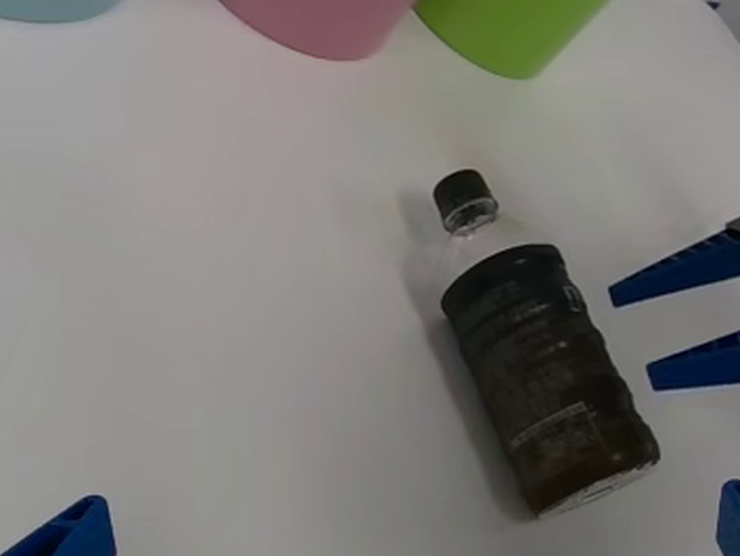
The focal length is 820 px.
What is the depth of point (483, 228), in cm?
45.6
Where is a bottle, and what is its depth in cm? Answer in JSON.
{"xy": [552, 394], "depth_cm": 38.1}
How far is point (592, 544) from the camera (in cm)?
42.1
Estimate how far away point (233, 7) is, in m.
0.49
